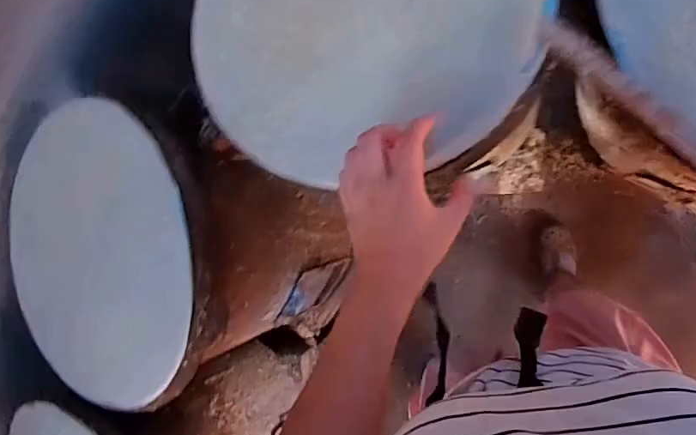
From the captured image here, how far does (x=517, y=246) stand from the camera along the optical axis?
1204 millimetres

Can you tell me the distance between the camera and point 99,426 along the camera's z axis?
2.066ft

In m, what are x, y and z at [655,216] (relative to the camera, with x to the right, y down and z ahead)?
(0.741, 0.000, 1.127)

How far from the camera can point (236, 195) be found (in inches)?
25.81

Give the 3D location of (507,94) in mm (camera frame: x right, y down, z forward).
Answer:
(135, -107, 432)

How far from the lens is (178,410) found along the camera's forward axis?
2.434 feet

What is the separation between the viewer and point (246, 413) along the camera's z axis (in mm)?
862

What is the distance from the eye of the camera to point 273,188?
0.738 m

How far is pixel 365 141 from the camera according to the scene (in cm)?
40.8

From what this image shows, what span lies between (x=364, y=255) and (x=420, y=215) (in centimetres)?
5.3

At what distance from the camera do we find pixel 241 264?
641 millimetres

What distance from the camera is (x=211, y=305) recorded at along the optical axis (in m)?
0.556

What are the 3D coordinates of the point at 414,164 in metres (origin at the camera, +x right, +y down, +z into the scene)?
(0.050, -0.041, 0.399)
